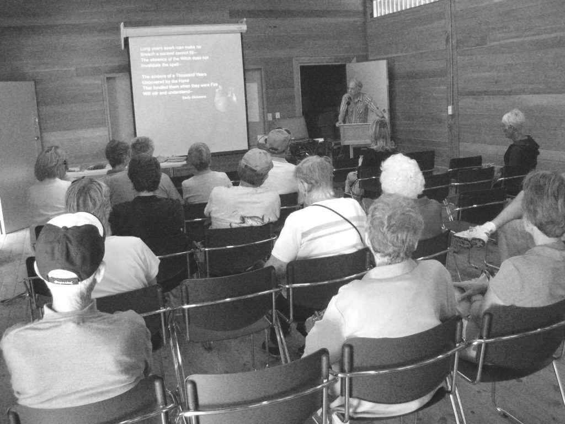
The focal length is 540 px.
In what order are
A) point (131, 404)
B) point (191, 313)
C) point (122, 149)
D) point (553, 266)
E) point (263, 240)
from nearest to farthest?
point (131, 404) → point (553, 266) → point (191, 313) → point (263, 240) → point (122, 149)

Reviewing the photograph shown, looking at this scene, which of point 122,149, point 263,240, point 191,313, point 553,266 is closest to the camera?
point 553,266

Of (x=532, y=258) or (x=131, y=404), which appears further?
(x=532, y=258)

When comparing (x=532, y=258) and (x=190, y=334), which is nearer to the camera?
(x=532, y=258)

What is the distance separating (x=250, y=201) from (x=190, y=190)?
45.9 inches

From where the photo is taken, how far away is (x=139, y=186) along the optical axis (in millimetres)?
3475

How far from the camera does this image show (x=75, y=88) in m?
8.68

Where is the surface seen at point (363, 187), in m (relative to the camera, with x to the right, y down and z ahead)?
(0.88, -0.26, 5.93)

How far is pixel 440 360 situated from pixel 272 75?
28.5ft

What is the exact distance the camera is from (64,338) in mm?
1533

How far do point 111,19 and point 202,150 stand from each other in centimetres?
518

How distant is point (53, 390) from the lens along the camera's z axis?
1538mm

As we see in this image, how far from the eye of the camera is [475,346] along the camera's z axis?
221 cm

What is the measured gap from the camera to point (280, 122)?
988 centimetres

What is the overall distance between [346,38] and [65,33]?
5.10 metres

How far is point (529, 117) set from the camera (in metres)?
7.39

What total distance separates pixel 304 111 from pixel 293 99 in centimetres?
147

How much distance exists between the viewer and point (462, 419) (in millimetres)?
2611

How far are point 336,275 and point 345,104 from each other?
7335mm

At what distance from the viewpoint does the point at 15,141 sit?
25.1 ft

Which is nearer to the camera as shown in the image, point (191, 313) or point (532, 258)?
point (532, 258)

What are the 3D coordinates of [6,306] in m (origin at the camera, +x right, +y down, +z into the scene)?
(-2.33, 0.80, 4.59)

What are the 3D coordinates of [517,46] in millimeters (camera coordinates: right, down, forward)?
(3218, -2267, 7418)
